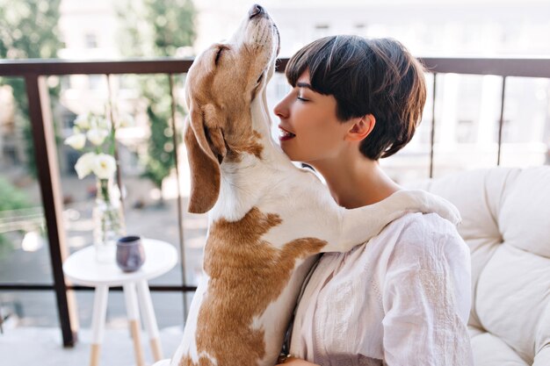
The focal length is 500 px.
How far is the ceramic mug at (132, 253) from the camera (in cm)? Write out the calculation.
Opposite edges: (130, 235), (130, 272)
Physical size ≈ 14.7 cm
Size in the image = 272 - 235 = 37 px
Depth = focal length × physical size / size in the image = 500 × 14.7 / 37 = 198.6 cm
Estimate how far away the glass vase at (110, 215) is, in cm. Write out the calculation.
Opposite edges: (107, 178), (109, 262)
Physical size ≈ 35.8 cm
Size in the image = √((109 - 107)² + (262 - 178)²) = 84 px
Depth = focal length × physical size / size in the image = 500 × 35.8 / 84 = 213.1 cm
